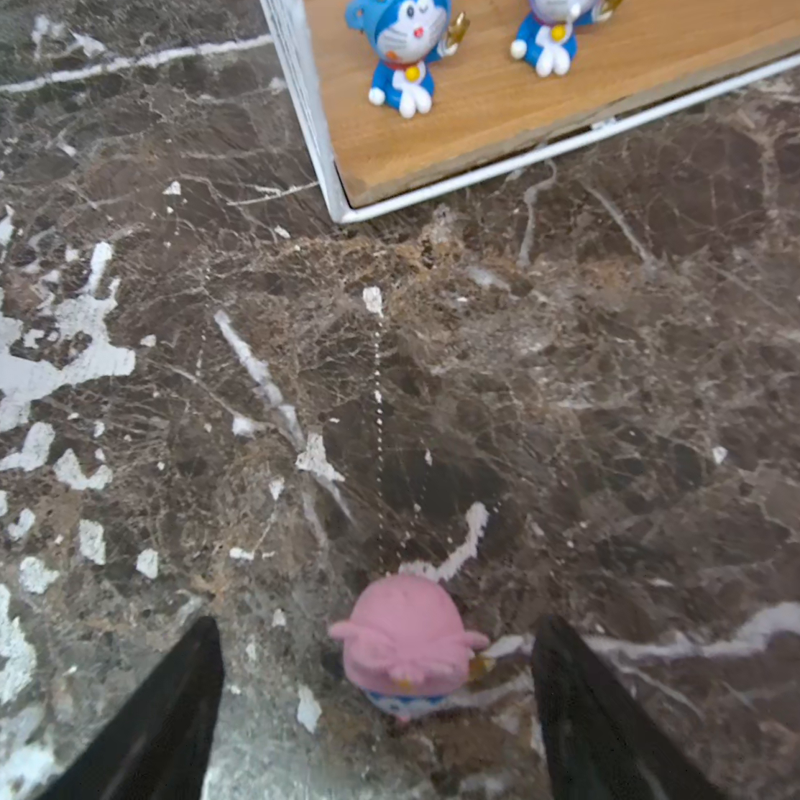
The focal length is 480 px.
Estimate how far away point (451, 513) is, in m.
0.153
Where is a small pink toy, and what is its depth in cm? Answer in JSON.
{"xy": [412, 648], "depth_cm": 10.7}
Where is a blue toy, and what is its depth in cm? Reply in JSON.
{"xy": [402, 11], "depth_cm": 14.8}
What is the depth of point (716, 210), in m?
0.177
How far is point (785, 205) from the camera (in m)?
0.176
